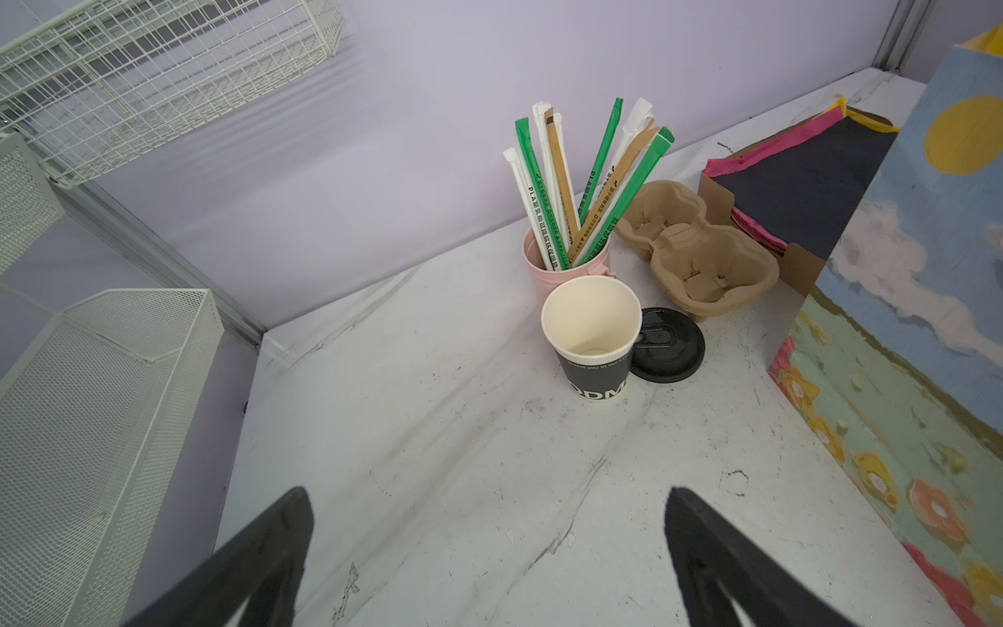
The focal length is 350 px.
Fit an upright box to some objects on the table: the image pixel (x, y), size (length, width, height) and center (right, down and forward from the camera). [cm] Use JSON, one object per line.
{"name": "white paper cup", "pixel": [592, 324], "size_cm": [8.6, 8.4, 10.9], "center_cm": [9.5, 3.4, 36.3]}

